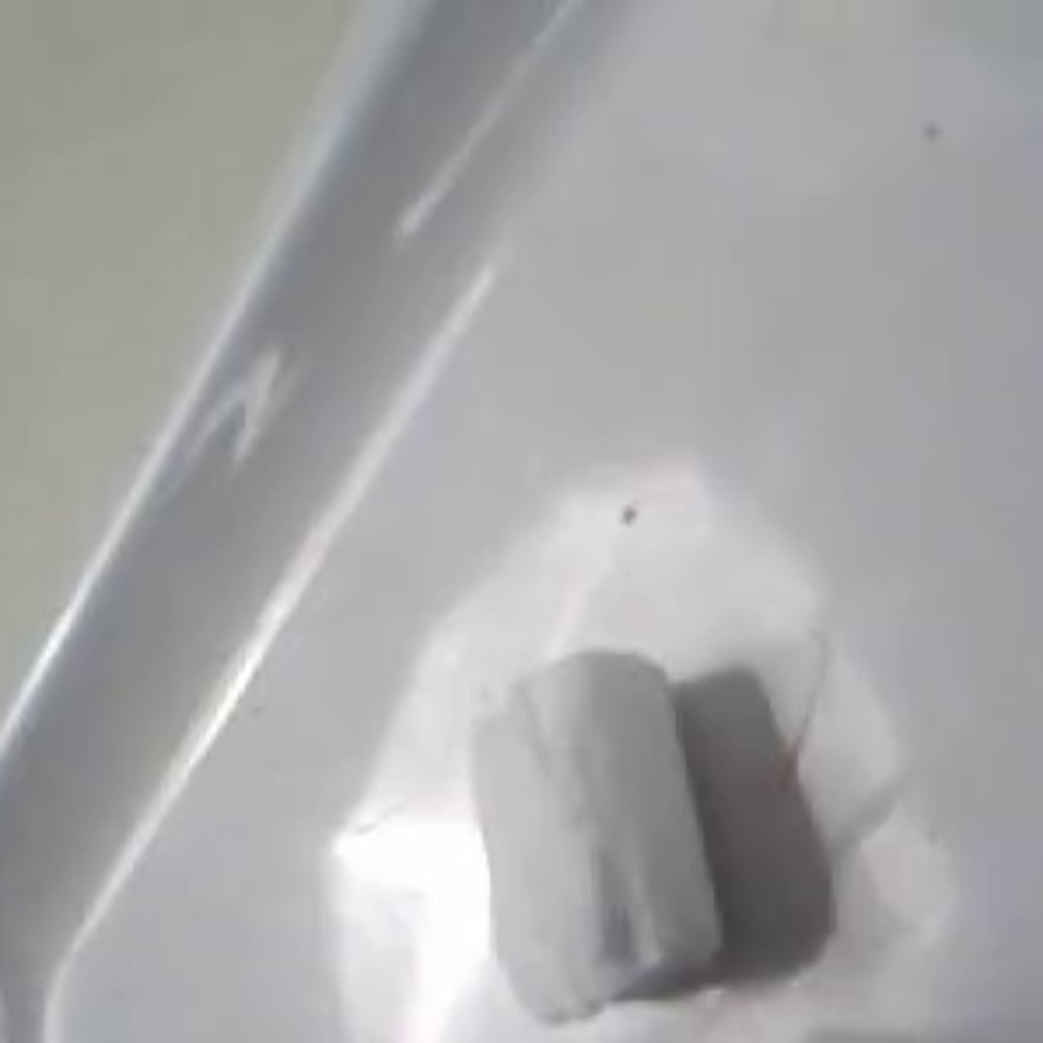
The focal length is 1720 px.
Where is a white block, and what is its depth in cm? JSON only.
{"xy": [603, 901], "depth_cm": 12.9}
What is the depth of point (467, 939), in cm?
15.8
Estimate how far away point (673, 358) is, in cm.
14.4
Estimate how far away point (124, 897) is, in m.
0.190
